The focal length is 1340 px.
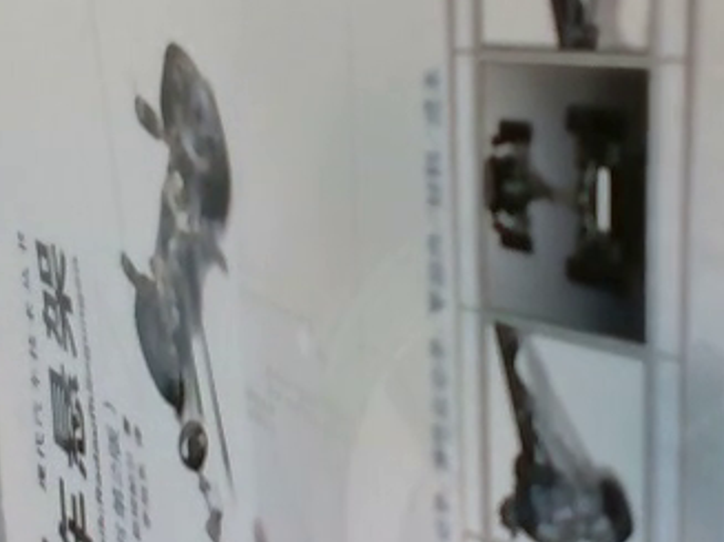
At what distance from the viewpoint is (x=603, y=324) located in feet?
0.368

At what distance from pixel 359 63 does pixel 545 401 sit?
0.041 metres

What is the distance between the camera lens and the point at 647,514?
111mm

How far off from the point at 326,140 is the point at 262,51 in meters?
0.017

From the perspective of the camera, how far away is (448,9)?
12.4 centimetres

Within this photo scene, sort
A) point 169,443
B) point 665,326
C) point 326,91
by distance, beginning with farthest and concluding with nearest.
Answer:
1. point 169,443
2. point 326,91
3. point 665,326

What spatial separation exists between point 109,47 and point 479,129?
88mm

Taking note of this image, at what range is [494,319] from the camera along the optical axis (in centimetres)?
12.5

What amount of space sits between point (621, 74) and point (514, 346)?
0.094 ft

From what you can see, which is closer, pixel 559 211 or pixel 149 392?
pixel 559 211

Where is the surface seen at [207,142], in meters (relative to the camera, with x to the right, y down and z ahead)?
(-0.020, -0.016, 0.174)

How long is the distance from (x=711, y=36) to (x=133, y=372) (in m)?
0.134

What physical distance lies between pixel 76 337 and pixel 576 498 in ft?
0.448

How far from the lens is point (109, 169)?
20.4 cm

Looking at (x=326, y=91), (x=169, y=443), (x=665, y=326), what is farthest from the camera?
(x=169, y=443)

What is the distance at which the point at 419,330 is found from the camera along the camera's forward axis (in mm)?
137

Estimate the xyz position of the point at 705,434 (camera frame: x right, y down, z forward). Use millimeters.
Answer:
(27, 13, 105)

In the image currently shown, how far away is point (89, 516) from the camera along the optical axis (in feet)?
0.808

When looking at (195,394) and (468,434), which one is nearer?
(468,434)

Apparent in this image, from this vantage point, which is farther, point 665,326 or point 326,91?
point 326,91

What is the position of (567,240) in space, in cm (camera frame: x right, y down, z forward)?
(1.8, -0.3, 11.4)

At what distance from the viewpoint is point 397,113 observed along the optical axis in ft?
0.441

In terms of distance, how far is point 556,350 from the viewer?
4.65 inches
